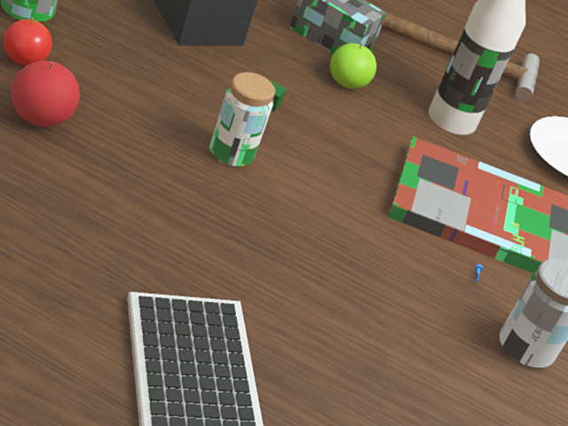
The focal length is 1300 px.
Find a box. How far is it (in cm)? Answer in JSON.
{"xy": [337, 22], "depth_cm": 194.6}
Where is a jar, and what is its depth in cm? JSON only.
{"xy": [242, 119], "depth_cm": 164.3}
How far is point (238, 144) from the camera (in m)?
1.668
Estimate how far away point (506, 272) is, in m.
1.693
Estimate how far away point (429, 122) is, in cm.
191.1
